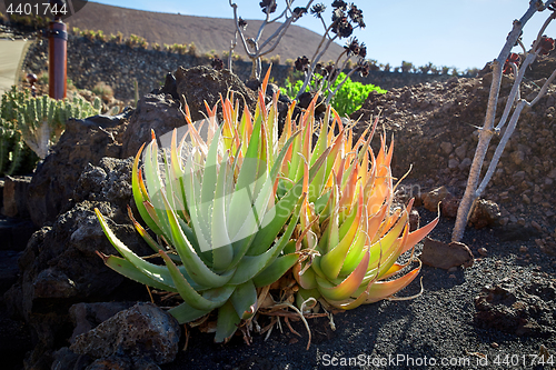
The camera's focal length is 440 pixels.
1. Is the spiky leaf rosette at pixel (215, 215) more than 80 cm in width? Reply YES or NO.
NO
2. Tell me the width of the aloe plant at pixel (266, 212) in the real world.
roughly 64.9 cm
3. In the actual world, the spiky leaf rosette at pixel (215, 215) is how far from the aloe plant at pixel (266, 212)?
roughly 11.1 cm
